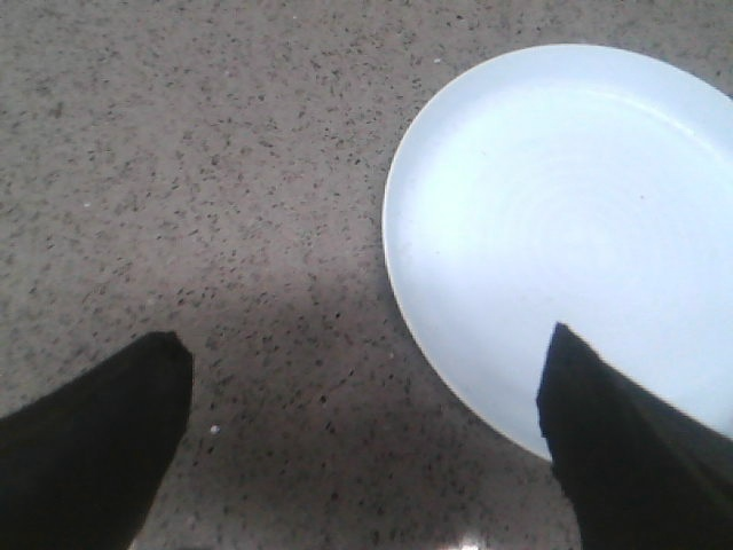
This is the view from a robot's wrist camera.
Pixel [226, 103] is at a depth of 10.3 inches.
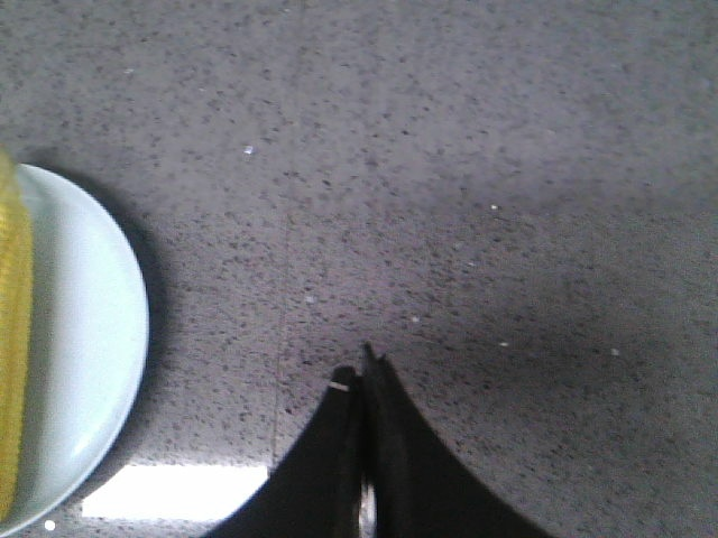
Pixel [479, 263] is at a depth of 11.0 inches.
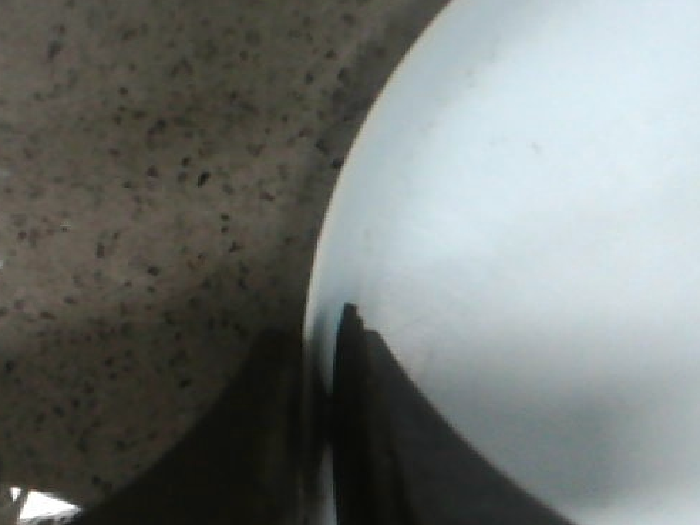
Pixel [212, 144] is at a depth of 5.1 inches.
